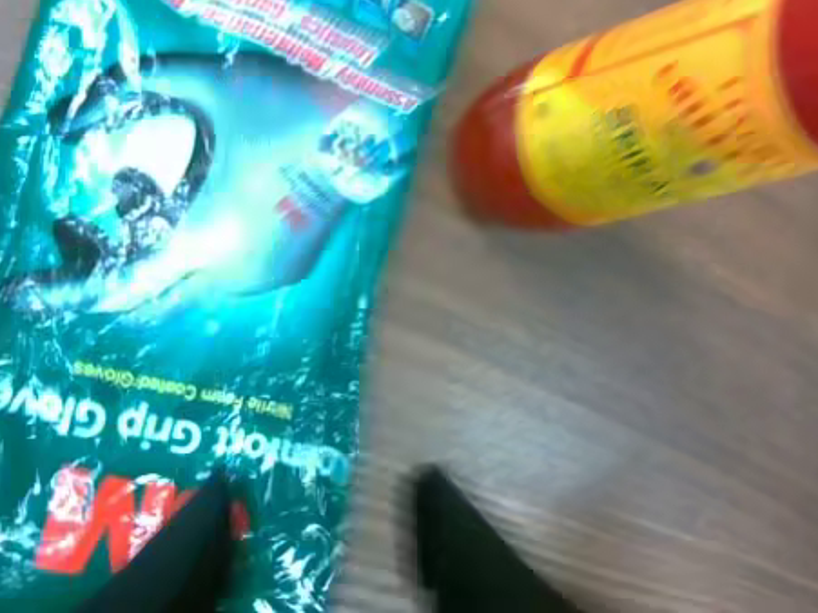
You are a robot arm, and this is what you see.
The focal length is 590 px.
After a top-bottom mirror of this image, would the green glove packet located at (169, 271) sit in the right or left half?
left
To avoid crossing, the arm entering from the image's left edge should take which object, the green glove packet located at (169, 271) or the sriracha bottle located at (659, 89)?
the green glove packet
